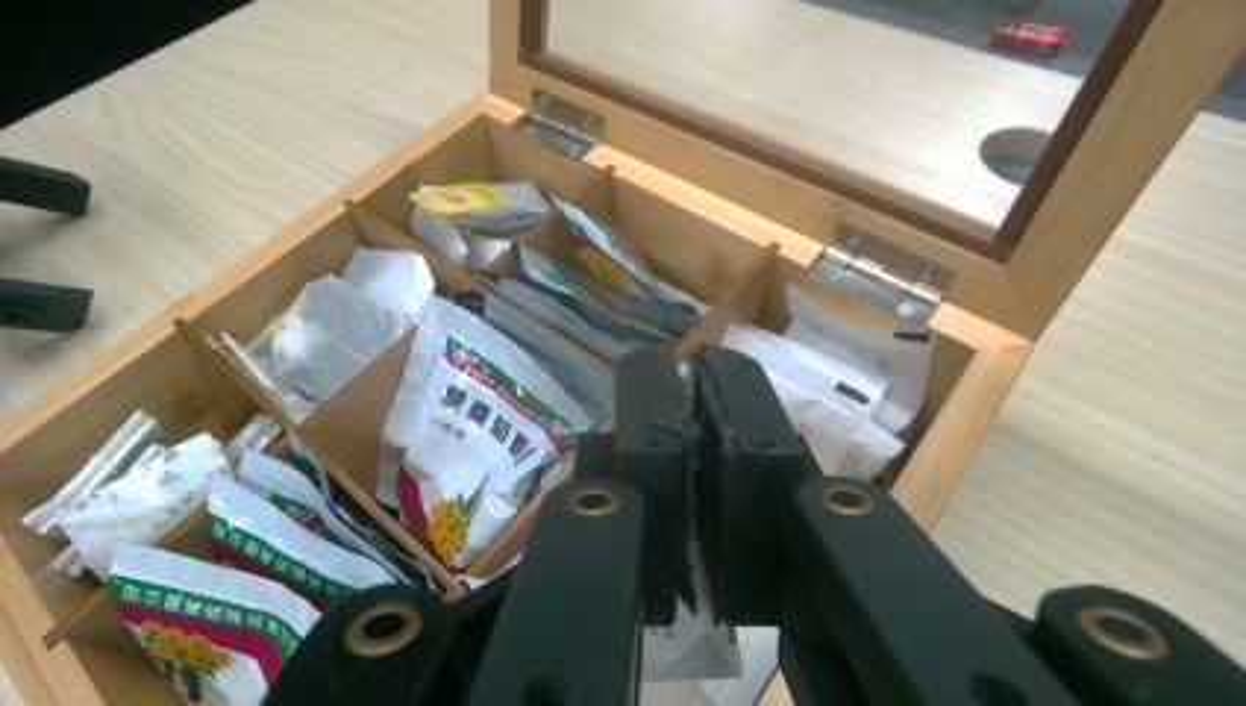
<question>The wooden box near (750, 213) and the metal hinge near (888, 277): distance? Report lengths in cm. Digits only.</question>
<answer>5.0</answer>
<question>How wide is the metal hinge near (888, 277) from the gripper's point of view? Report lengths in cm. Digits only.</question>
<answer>2.0</answer>
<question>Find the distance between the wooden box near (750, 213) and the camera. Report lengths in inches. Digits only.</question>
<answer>8.6</answer>
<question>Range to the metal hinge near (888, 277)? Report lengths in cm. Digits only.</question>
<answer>19.6</answer>
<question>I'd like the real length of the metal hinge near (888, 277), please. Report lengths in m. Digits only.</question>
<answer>0.037</answer>
